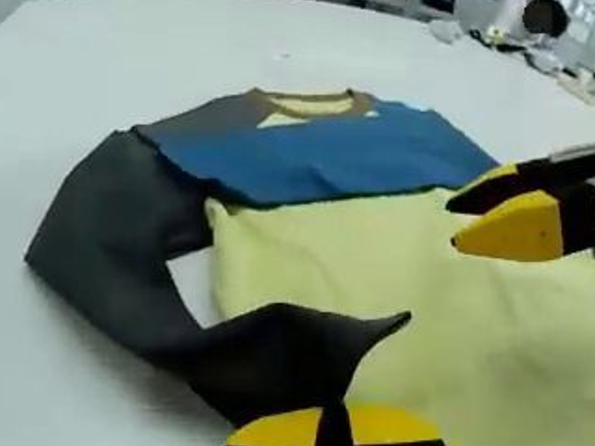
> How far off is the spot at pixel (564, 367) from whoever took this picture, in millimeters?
198 mm
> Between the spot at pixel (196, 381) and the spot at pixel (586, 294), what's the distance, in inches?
11.8 in
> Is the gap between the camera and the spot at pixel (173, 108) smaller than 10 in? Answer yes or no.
no
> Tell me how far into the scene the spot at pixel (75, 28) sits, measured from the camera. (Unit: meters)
0.520 m
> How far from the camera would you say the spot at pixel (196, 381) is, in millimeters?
147 mm
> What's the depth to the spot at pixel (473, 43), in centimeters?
121.6 cm
